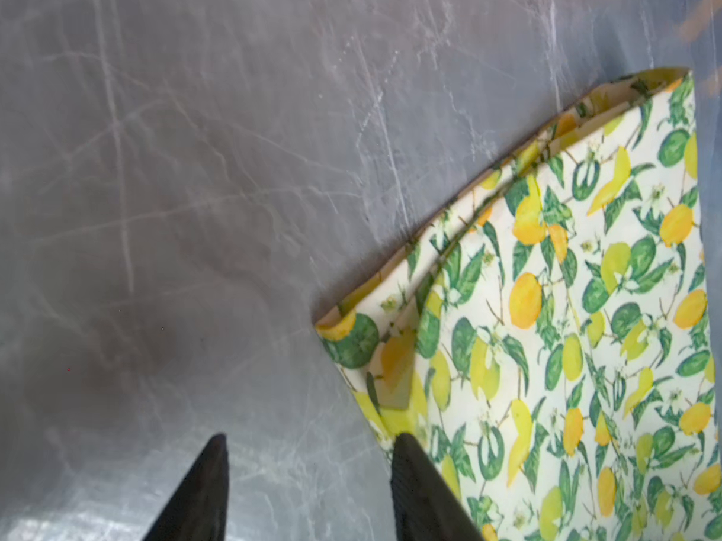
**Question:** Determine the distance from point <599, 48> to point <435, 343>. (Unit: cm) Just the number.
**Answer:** 20.5

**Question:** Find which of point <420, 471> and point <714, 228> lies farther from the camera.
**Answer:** point <714, 228>

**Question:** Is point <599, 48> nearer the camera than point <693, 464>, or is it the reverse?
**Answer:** point <599, 48>

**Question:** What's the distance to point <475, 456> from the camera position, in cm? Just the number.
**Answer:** 17.6

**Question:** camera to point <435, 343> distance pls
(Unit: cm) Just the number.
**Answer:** 14.9

